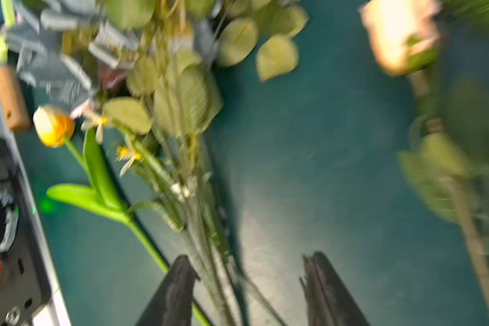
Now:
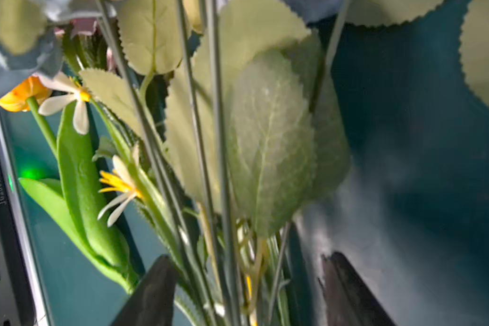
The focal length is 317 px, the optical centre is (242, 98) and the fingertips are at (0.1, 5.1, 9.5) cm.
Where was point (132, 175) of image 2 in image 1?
[133, 147]
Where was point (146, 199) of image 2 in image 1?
[142, 158]
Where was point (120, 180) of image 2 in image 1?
[127, 150]
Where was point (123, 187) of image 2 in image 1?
[128, 154]
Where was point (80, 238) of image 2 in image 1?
[98, 200]
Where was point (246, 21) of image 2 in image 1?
[181, 58]
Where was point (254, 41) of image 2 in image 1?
[185, 64]
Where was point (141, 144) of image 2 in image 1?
[136, 134]
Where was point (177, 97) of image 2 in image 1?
[159, 93]
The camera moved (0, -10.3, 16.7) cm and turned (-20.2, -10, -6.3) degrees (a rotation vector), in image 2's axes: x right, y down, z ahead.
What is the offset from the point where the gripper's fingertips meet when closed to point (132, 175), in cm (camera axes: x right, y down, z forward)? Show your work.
In image 1: (133, 147)
Lens distortion: small
With the camera's turn undone = (133, 147) rotated by (20.2, 10, 6.3) degrees = (193, 25)
Shift in y = 25 - 175 = -150 px
Pixels from centre = 25 - 98 = -73 px
Depth = (focal length * move down - pixels from centre * move ahead) / shift = (317 * (-10.3) - (-73) * 16.7) / (-150) = (-3265.1 - (-1219.1)) / (-150) = -2046 / (-150) = 13.6 cm
Right of the camera: about -4.8 cm
Down from the camera: about 3.1 cm
Offset = (right, down, depth) - fingertips = (-4.8, 3.1, 13.6) - (0.1, 5.1, 9.5) = (-4.9, -2.0, 4.1) cm
If I closed now, would that point be between the fingertips? no
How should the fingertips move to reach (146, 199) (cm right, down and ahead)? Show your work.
In image 1: (142, 158)
Lens distortion: small
With the camera's turn undone = (142, 158) rotated by (20.2, 10, 6.3) degrees = (201, 37)
Shift in y = 37 - 199 = -162 px
Pixels from centre = 37 - 98 = -61 px
Depth = (focal length * move down - pixels from centre * move ahead) / shift = (317 * (-10.3) - (-61) * 16.7) / (-162) = (-3265.1 - (-1018.7)) / (-162) = -2246.4 / (-162) = 13.9 cm
Right of the camera: about -4.2 cm
Down from the camera: about 4.1 cm
Offset = (right, down, depth) - fingertips = (-4.2, 4.1, 13.9) - (0.1, 5.1, 9.5) = (-4.3, -1.0, 4.4) cm
If I closed now, would that point be between the fingertips? no
